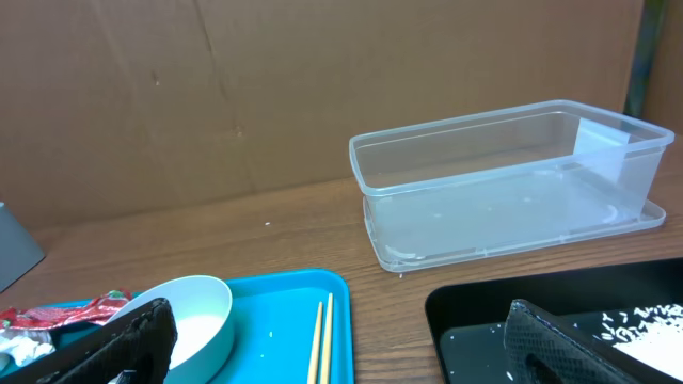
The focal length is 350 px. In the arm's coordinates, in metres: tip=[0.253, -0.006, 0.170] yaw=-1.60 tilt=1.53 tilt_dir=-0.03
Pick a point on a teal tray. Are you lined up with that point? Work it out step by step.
Teal tray: pixel (279, 298)
Going straight down, the gripper lands: below the image
Offset right in the image ~ -0.098 m
Offset up in the image ~ 0.211 m
Image right, in the arm's axes = (cos(yaw), sin(yaw)) = (cos(-1.60), sin(-1.60)) = (-0.029, -1.000)
Image up, in the arm's axes = (-sin(yaw), cos(yaw)) = (1.000, -0.029)
Move = offset right * image right + offset up * image up = -0.098 * (-0.029, -1.000) + 0.211 * (1.000, -0.029) = (0.214, 0.092) m
Target = tip + move = (0.253, -0.006) + (0.214, 0.092) = (0.467, 0.086) m
Length of the move = sqrt(0.214**2 + 0.092**2) = 0.233 m
Lined up (within 0.02 m)? 0.233 >= 0.02, so no
